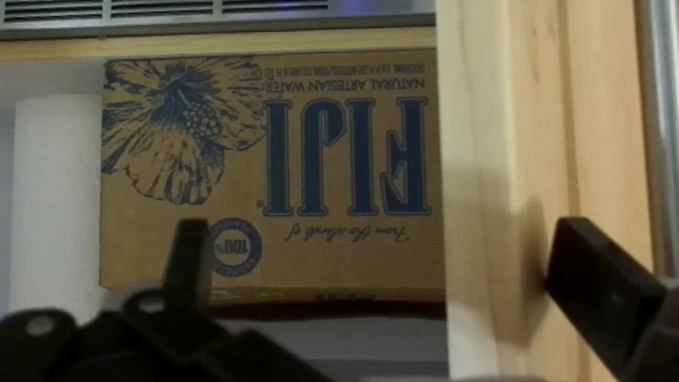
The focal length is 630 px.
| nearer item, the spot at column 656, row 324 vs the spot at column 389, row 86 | spot at column 656, row 324 |
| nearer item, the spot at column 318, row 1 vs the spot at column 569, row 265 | spot at column 569, row 265 |
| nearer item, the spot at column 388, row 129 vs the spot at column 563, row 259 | spot at column 563, row 259 |
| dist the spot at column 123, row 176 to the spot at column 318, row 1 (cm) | 20.6 |
